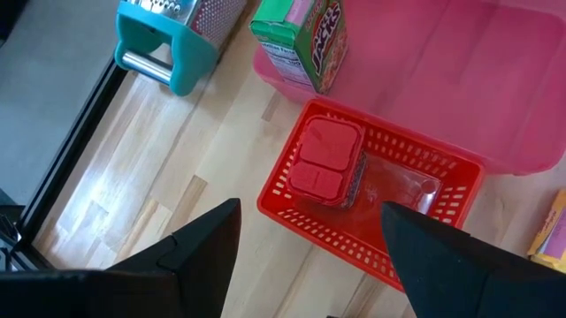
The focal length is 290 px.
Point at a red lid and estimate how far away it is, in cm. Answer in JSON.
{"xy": [329, 150], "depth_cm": 21.7}
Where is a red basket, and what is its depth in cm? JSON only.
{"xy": [345, 230], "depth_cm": 28.0}
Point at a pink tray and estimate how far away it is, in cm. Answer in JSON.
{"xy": [453, 70], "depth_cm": 28.4}
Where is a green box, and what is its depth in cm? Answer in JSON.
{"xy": [297, 26], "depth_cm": 20.7}
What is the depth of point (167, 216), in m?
0.346
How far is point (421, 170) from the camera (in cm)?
26.4
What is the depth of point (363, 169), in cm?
28.4
